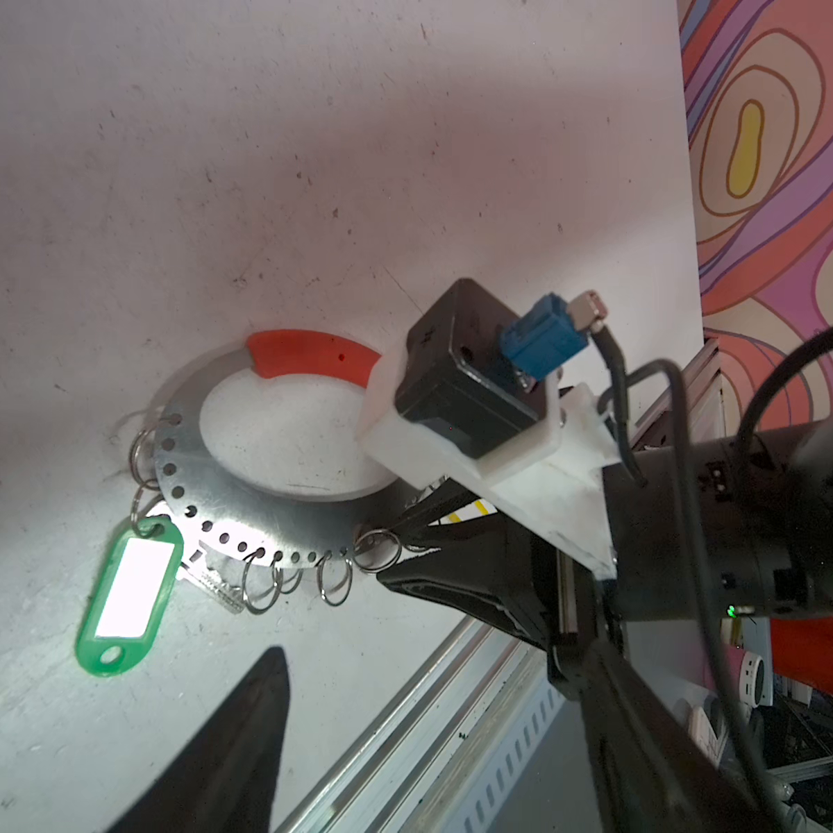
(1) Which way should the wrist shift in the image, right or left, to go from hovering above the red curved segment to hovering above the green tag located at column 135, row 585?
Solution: left
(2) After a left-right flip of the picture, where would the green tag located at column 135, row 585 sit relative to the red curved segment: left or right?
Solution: right
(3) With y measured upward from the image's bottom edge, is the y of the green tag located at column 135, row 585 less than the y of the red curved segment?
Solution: yes
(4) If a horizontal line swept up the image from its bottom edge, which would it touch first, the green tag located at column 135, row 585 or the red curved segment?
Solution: the green tag
